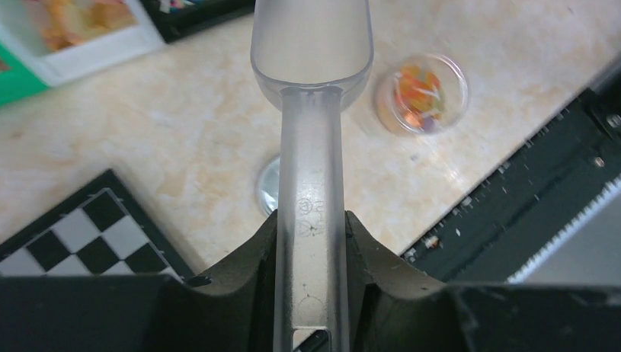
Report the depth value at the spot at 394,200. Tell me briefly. Roughly 15.6 inches.
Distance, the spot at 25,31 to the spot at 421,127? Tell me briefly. Around 16.0 inches, point to point.
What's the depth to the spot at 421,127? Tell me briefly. 15.0 inches from the camera.
